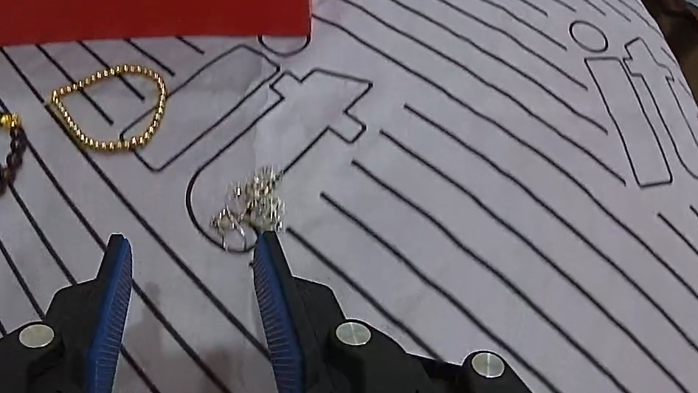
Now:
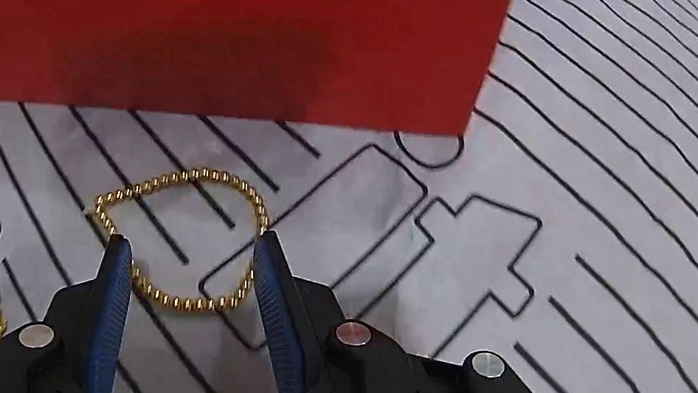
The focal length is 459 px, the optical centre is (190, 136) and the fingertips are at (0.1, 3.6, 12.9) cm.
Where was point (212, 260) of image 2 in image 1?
[128, 120]
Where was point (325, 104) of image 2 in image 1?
[209, 22]
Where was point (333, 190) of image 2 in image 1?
[211, 72]
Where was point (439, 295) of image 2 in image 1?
[287, 131]
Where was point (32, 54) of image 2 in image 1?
[9, 3]
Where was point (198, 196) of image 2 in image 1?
[121, 84]
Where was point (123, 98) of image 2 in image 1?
[73, 35]
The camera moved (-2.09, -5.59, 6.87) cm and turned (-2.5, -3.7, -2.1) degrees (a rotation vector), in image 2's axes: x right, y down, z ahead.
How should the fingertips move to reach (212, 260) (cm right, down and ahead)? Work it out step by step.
Same point in image 1: (128, 120)
Lens distortion: small
Corrected for the turn = (128, 120) rotated by (2.5, 3.7, 2.1) degrees = (159, 98)
Shift in y = 98 - 260 = -162 px
Pixels from centre = 98 - 136 = -38 px
Depth = (focal length * move down - pixels from centre * move ahead) / shift = (459 * (-5.59) - (-38) * 6.87) / (-162) = (-2565.81 - (-261.06)) / (-162) = -2304.75 / (-162) = 14.2 cm
Right of the camera = (x - centre x) * depth / focal length = (212 - 190) * 14.2 / 459 = 0.7 cm
Down from the camera = (y - centre y) * depth / focal length = (260 - 136) * 14.2 / 459 = 3.8 cm
From the fingertips = (right, down, depth) - fingertips = (0.7, 3.8, 14.2) - (0.1, 3.6, 12.9) = (0.6, 0.2, 1.3) cm
Would the fingertips close on that exact spot? maybe
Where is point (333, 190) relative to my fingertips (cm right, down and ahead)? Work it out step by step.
Same point in image 1: (211, 72)
Lens distortion: small
Corrected for the turn = (211, 72) rotated by (2.5, 3.7, 2.1) degrees = (244, 52)
Shift in y = 52 - 190 = -138 px
Pixels from centre = 52 - 136 = -84 px
Depth = (focal length * move down - pixels from centre * move ahead) / shift = (459 * (-5.59) - (-84) * 6.87) / (-138) = (-2565.81 - (-577.08)) / (-138) = -1988.73 / (-138) = 14.4 cm
Right of the camera ~ 4.7 cm
Down from the camera ~ 1.8 cm
From the fingertips = (right, down, depth) - fingertips = (4.7, 1.8, 14.4) - (0.1, 3.6, 12.9) = (4.6, -1.8, 1.5) cm
Would the fingertips close on that exact spot? no
